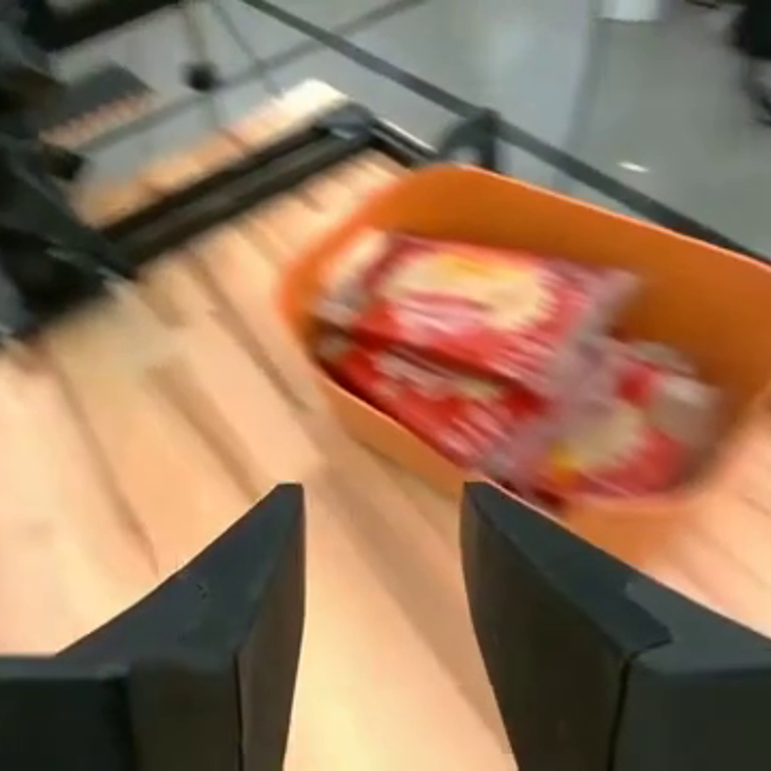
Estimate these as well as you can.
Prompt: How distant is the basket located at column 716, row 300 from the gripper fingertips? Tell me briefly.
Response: Roughly 14.3 in.

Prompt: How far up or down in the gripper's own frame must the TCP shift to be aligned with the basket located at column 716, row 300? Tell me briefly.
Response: Shift 1.4 in down.

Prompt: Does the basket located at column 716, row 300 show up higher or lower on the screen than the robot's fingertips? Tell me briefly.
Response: The basket located at column 716, row 300 is higher in the picture.

